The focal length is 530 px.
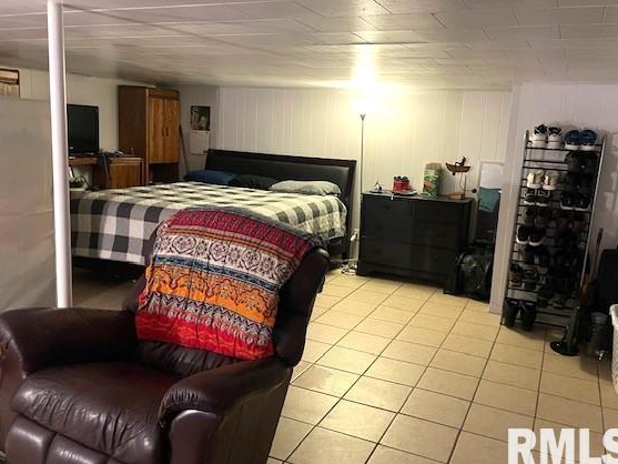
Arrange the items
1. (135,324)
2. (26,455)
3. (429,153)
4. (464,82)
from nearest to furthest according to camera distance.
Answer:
1. (26,455)
2. (135,324)
3. (464,82)
4. (429,153)

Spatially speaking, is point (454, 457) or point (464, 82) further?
point (464, 82)

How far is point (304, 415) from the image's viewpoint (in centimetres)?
276

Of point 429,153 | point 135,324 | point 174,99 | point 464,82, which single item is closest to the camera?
point 135,324

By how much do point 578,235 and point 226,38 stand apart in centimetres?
298

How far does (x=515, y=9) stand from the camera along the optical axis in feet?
6.47

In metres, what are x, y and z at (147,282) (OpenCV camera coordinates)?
(-0.74, 0.23, 2.42)

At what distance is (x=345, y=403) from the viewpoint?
2.90 metres

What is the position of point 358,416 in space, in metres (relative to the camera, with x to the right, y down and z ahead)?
(0.26, 0.97, 2.77)

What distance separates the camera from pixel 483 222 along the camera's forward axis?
530cm

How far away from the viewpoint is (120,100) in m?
6.41

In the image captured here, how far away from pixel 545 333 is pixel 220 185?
3.75 meters

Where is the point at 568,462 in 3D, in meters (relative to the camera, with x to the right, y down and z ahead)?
(1.21, 1.08, 2.45)

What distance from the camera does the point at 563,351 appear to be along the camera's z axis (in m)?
3.69

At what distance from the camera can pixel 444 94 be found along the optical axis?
17.8 ft

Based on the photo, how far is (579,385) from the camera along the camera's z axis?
322 centimetres

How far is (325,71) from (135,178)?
2.99m

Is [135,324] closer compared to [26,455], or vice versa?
[26,455]

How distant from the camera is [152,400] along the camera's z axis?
1.84 meters

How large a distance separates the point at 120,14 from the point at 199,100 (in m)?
4.29

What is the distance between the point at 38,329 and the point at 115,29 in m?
1.78

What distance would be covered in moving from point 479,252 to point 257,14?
342 centimetres

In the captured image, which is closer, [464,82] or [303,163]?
[464,82]
